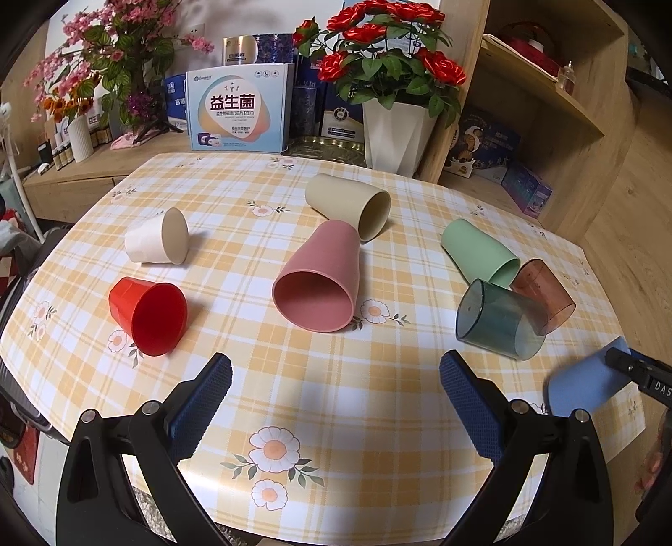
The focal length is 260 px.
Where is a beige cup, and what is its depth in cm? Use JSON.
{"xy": [358, 203], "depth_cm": 29.0}
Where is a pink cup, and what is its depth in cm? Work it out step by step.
Position in the image: (316, 289)
Endpoints: (308, 330), (326, 222)
Apparent span = sqrt((326 - 308)**2 + (330 - 222)**2) = 109 px
Real span ~ 11.1 cm
Depth = focal length * real span / apparent span = 260 * 11.1 / 109 = 26.5 cm
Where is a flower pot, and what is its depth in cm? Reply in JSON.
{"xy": [397, 133], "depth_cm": 45.0}
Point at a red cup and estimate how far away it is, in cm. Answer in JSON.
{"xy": [150, 311], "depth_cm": 17.3}
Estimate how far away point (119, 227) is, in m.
0.296
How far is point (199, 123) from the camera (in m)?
0.517
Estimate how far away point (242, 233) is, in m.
0.317
